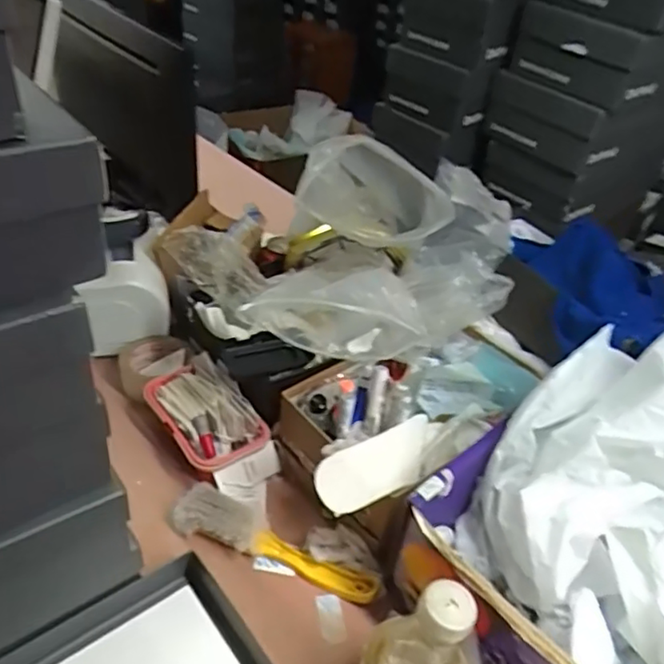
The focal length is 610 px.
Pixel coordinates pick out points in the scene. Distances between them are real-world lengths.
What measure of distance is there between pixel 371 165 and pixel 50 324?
1.679 feet

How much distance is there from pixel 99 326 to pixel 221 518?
341 mm

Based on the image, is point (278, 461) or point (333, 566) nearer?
point (333, 566)

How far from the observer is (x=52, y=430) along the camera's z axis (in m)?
0.417

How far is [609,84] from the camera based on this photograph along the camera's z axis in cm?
81.6

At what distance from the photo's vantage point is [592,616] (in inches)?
21.85

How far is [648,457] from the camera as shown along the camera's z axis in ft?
1.790

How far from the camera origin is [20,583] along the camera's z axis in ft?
1.585

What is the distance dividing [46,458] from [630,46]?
81.3cm

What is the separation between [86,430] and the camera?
0.433m

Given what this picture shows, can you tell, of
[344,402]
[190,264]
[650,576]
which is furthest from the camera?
[190,264]

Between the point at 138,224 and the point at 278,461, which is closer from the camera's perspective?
the point at 278,461

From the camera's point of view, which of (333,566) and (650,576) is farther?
(333,566)

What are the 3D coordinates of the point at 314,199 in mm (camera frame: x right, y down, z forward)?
(-21, -162, 751)

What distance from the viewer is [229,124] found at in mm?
2037

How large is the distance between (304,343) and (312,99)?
1.841 m

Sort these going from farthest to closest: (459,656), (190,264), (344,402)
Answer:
(190,264), (344,402), (459,656)

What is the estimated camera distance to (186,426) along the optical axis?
0.731 metres

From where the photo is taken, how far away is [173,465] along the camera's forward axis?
0.768 meters

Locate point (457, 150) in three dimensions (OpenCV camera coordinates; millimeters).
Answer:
(205, -298, 1002)

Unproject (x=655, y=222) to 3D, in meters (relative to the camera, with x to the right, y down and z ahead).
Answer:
(1.348, -0.458, 2.552)

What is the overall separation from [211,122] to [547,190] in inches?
49.60

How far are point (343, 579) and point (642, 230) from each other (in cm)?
238.4
